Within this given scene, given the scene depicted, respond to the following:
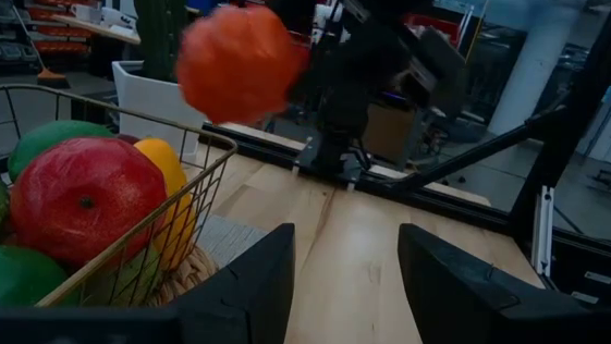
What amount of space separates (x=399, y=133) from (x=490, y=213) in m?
2.168

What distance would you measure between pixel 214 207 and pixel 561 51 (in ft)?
18.716

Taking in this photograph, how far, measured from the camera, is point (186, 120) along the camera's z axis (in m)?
0.549

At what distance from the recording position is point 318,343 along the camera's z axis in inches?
12.34

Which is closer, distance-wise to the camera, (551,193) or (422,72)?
(422,72)

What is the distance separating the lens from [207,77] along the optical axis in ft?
0.693

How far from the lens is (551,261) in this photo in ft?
1.947

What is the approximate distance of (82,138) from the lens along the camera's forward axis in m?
0.218

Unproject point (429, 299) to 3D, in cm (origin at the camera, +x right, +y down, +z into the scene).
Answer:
(3.0, 3.1, 8.2)

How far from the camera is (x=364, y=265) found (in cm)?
44.7

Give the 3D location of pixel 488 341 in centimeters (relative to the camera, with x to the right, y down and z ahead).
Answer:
(3.3, 3.0, 6.0)

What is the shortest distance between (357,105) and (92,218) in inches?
18.52

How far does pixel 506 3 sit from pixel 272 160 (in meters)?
5.315

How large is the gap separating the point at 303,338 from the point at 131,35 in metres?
2.672

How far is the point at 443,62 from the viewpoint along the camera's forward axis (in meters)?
0.207

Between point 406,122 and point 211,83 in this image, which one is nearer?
point 211,83

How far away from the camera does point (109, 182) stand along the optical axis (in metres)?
0.207

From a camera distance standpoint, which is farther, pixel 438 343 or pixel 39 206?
pixel 39 206

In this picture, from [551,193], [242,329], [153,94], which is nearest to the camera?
[242,329]

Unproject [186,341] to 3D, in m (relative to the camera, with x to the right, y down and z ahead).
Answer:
(-0.012, 0.017, 0.035)

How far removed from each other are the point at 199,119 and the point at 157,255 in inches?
14.01

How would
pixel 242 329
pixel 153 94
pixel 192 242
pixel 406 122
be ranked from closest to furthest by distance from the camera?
1. pixel 242 329
2. pixel 192 242
3. pixel 153 94
4. pixel 406 122

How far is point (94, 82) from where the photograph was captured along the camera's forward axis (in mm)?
3746
